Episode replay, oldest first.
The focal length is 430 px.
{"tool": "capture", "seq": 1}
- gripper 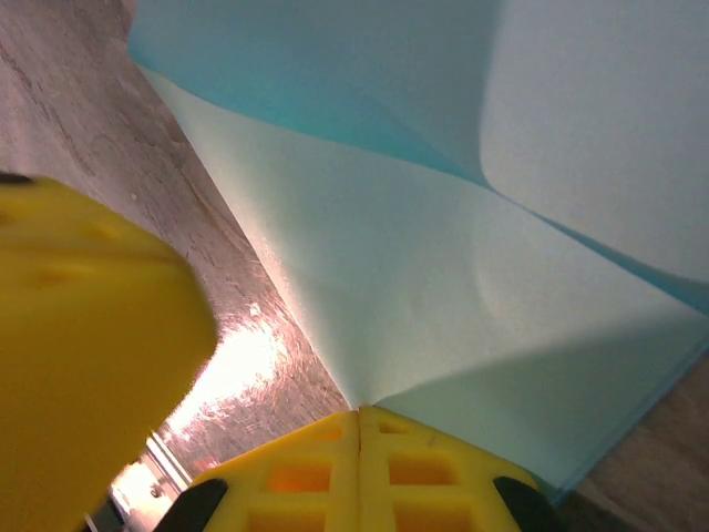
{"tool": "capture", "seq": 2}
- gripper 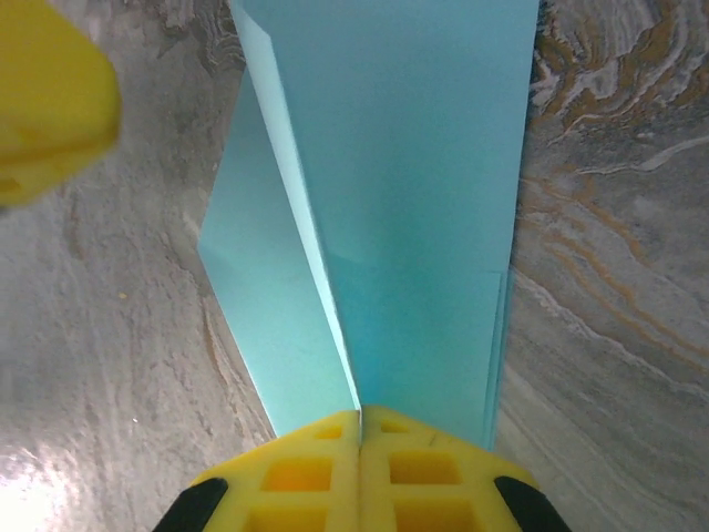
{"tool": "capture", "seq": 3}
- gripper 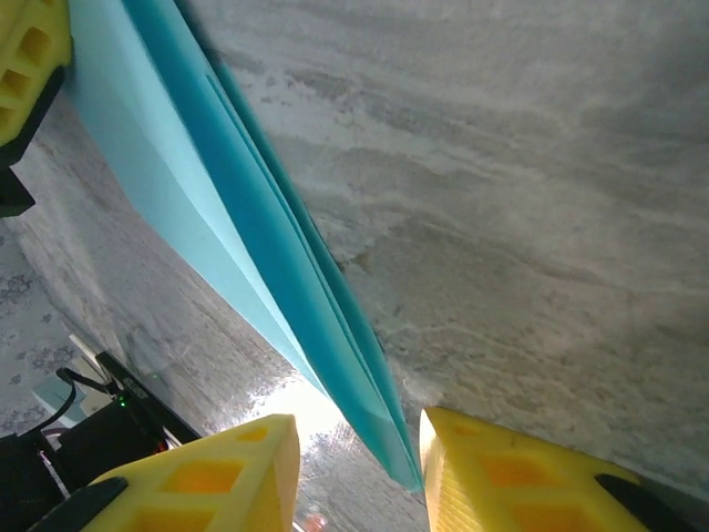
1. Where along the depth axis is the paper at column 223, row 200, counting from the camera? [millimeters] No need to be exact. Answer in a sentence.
Relative to the camera, the paper at column 223, row 200 sits at a depth of 101 mm.
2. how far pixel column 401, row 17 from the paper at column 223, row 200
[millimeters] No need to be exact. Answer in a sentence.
The paper at column 223, row 200 lies at a distance from pixel column 401, row 17 of about 61 mm.
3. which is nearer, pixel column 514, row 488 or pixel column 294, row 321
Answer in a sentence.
Of pixel column 514, row 488 and pixel column 294, row 321, the camera is closer to pixel column 514, row 488.
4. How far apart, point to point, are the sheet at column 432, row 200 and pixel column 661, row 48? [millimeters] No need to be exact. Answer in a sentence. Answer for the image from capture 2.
The straight-line distance between the sheet at column 432, row 200 and pixel column 661, row 48 is 55 mm.
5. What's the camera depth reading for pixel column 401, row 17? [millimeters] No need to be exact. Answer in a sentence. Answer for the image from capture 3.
The depth at pixel column 401, row 17 is 55 mm.
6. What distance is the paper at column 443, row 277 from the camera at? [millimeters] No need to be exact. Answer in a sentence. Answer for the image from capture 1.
The depth at the paper at column 443, row 277 is 65 mm.
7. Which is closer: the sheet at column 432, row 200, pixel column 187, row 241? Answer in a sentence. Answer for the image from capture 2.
Depth-wise, of the sheet at column 432, row 200 and pixel column 187, row 241, the nearer is the sheet at column 432, row 200.
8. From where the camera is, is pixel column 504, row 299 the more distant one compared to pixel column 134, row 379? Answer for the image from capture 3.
Nope
